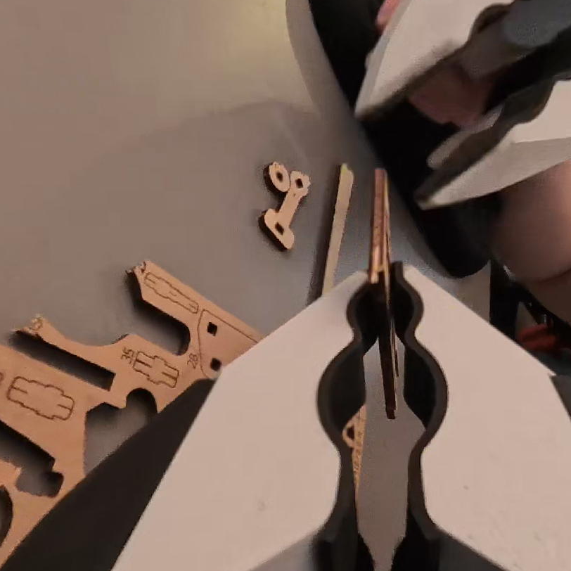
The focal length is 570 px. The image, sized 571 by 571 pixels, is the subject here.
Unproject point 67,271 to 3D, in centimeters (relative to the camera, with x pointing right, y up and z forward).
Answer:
(-4.7, 0.2, 13.9)

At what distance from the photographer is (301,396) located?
3.62 inches

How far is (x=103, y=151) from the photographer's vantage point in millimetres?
155

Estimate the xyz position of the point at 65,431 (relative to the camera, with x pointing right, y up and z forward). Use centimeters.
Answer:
(-4.3, -3.0, 12.3)

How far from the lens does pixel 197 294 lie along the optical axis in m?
0.16

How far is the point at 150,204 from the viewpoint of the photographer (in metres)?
0.16

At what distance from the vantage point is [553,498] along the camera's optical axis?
0.07m

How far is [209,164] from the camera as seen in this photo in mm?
184

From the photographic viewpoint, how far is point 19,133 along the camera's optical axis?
0.458 feet

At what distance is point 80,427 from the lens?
126 millimetres

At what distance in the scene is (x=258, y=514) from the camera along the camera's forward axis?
73 millimetres
